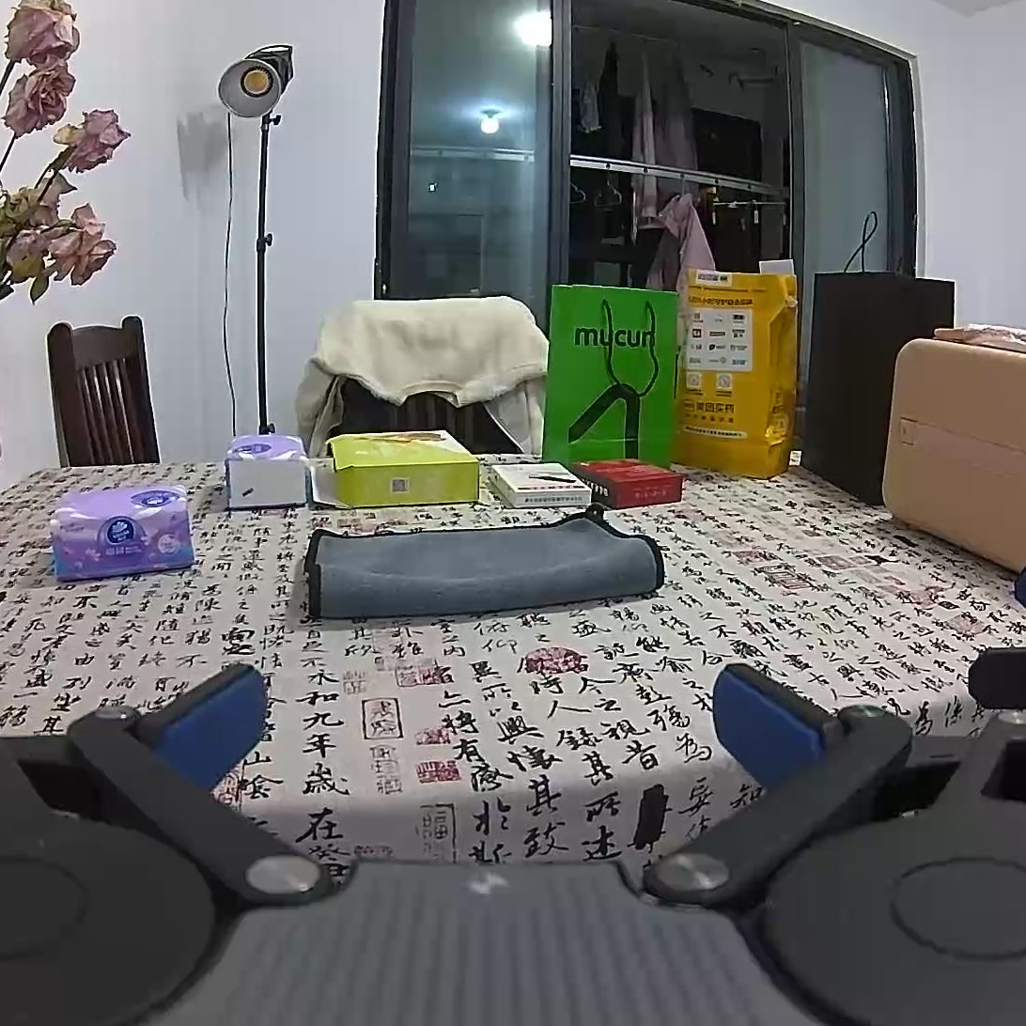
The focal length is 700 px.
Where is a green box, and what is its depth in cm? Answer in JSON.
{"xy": [401, 467], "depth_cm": 81.1}
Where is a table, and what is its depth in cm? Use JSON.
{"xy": [119, 650], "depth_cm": 45.2}
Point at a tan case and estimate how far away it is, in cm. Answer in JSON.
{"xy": [1008, 464], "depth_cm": 58.9}
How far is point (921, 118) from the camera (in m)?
2.417
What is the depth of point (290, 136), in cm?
201.0
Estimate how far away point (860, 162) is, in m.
2.509
